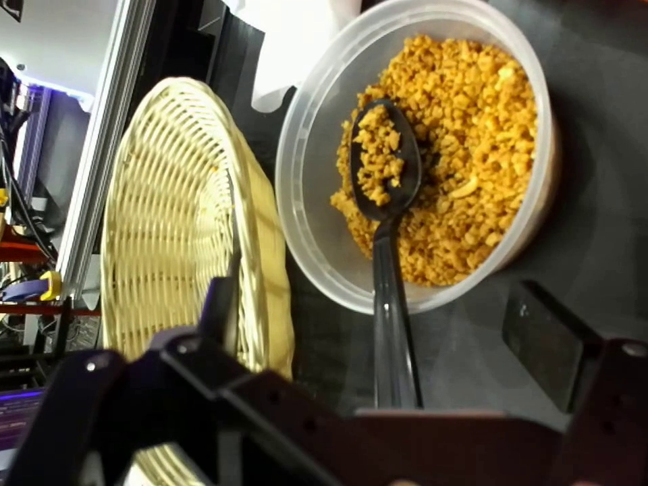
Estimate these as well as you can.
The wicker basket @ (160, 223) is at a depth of 33.5 cm.
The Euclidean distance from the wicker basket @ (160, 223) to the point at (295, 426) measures 27.9 cm.
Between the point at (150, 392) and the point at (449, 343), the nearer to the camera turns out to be the point at (150, 392).
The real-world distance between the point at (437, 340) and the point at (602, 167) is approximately 9.1 cm.
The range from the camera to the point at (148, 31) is 42.5 cm.
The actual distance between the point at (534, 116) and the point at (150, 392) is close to 14.6 cm.
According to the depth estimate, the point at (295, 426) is 8.2 cm from the camera.
